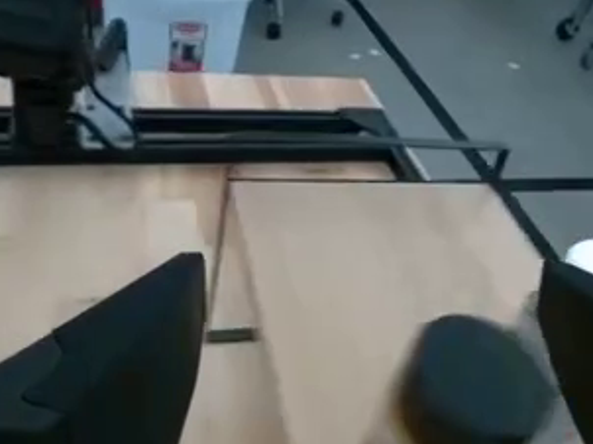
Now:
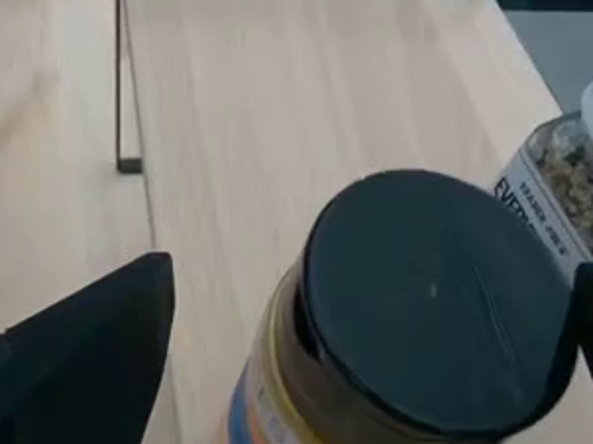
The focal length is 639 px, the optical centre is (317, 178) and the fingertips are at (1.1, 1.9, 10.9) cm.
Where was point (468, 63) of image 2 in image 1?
[483, 248]
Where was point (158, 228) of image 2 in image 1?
[280, 378]
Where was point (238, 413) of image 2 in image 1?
out of view
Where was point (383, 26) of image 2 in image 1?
[419, 223]
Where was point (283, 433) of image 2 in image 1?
out of view
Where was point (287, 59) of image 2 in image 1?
[354, 251]
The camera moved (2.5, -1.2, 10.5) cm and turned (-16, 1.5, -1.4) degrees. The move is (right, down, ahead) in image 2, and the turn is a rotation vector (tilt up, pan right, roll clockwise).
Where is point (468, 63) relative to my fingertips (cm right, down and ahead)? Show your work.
Match in image 1: (483, 248)
Lens distortion: small
Without the rotation = (483, 248) rotated by (16, -1.5, 1.4) degrees = (467, 72)
Parallax in y = 72 - 63 = 9 px, too small to triangulate
Depth by eye: about 30.9 cm
Right of the camera = (x - centre x) * depth / focal length = (468 - 317) * 30.9 / 639 = 7.3 cm
Down from the camera = (y - centre y) * depth / focal length = (63 - 178) * 30.9 / 639 = -5.6 cm
From the fingertips = (right, down, depth) - fingertips = (7.3, -5.6, 30.9) - (1.1, 1.9, 10.9) = (6.2, -7.5, 20.0) cm
Would closing now pinch that exact spot? no
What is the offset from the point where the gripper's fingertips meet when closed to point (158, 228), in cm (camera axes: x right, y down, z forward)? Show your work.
Match in image 1: (280, 378)
Lens distortion: small
Without the rotation = (280, 378) rotated by (16, -1.5, 1.4) degrees = (263, 192)
Parallax in x = 263 - 158 = 105 px
Pixels from centre = 263 - 317 = -54 px
Depth = (focal length * move right - pixels from centre * move ahead) / parallax = (639 * 2.5 - (-54) * 10.5) / 105 = (1597.5 - (-567)) / 105 = 2164.5 / 105 = 20.6 cm
Right of the camera = (x - centre x) * depth / focal length = (158 - 317) * 20.6 / 639 = -5.1 cm
Down from the camera = (y - centre y) * depth / focal length = (228 - 178) * 20.6 / 639 = 1.6 cm
From the fingertips = (right, down, depth) - fingertips = (-5.1, 1.6, 20.6) - (1.1, 1.9, 10.9) = (-6.2, -0.3, 9.7) cm
Would closing now pinch that exact spot? no
